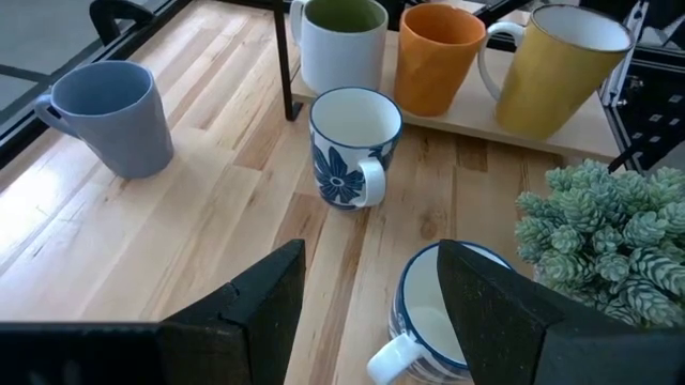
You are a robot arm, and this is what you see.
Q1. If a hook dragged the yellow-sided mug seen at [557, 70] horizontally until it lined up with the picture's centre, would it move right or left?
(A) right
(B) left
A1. (B) left

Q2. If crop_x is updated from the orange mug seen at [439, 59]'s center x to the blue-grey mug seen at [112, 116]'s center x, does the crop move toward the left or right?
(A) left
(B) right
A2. (A) left

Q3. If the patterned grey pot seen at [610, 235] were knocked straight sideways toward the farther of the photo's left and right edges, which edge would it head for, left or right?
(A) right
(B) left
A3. (B) left

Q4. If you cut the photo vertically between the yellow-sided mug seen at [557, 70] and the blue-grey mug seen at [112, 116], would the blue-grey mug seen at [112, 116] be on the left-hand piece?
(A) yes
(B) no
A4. (A) yes

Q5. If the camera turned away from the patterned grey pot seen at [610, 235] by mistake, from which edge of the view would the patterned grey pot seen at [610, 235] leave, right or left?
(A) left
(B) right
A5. (B) right

